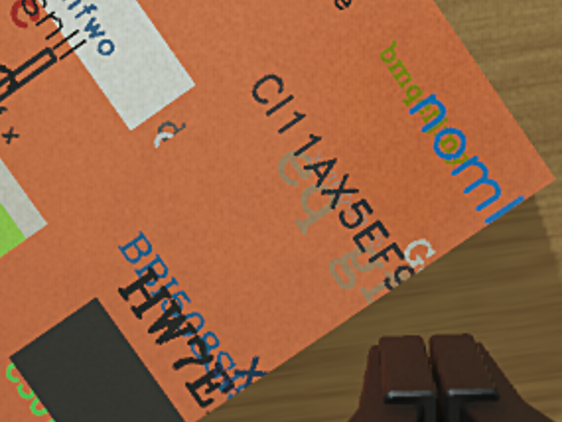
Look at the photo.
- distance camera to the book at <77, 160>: 9.1 in
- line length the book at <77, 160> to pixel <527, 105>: 4.6 in
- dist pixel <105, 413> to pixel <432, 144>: 4.0 in
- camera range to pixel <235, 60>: 8.8 in
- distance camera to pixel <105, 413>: 9.4 in
